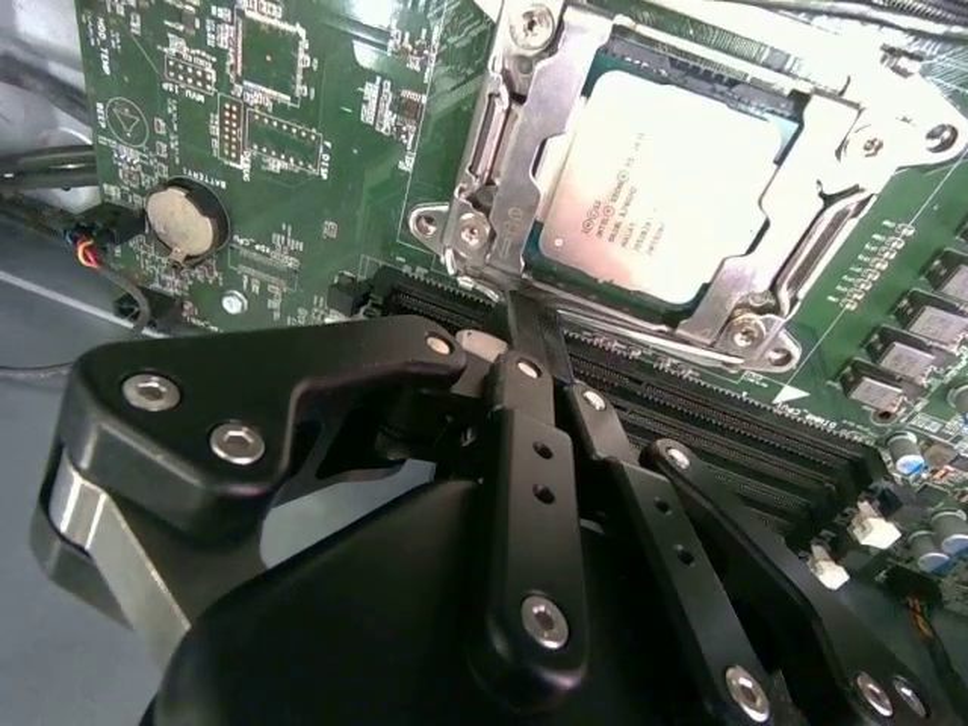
- Not the length, the width: how wide is the cpu in cm? Format: JSON
- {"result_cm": 4.4}
- Of the cpu and the green motherboard, which one is farther from the camera? Format: JSON
- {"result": "green motherboard"}
